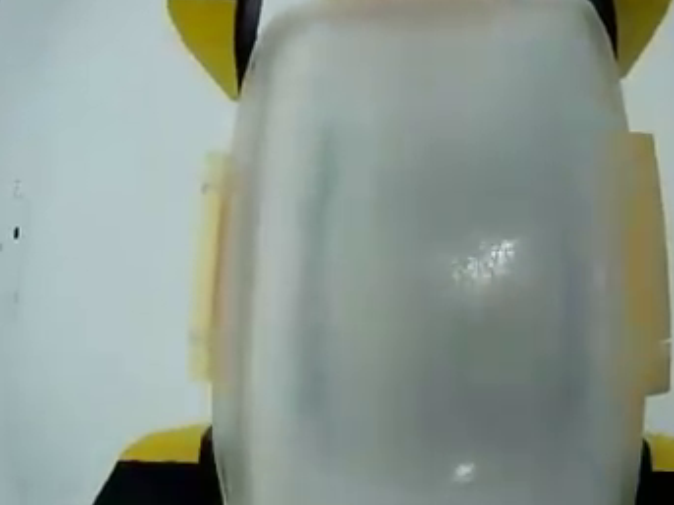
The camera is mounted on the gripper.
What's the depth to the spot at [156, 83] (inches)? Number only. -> 9.7
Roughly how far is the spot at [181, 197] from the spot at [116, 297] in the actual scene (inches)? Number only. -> 2.9
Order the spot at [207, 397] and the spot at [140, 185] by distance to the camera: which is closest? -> spot at [207, 397]
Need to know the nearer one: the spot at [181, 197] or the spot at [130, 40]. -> spot at [181, 197]
